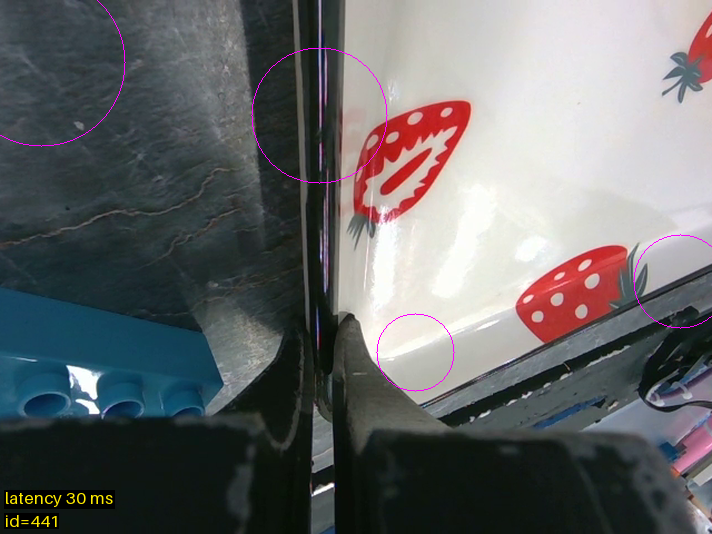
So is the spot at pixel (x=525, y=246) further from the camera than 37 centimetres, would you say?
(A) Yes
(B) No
(B)
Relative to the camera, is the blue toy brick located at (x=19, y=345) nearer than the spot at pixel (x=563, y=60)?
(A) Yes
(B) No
(A)
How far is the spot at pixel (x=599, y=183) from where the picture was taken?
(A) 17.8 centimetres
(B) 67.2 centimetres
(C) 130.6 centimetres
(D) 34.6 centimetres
(A)
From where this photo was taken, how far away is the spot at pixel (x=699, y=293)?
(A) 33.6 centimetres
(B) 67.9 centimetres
(A)
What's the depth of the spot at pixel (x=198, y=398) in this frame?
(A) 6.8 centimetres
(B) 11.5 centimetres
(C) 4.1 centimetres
(B)
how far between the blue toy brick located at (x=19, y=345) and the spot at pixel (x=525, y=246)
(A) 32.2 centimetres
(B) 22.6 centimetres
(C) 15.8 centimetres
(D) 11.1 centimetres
(C)
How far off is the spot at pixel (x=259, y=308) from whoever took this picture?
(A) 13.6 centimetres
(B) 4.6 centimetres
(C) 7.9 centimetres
(A)
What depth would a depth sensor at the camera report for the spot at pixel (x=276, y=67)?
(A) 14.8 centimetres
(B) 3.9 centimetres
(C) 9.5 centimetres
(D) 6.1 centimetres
(C)
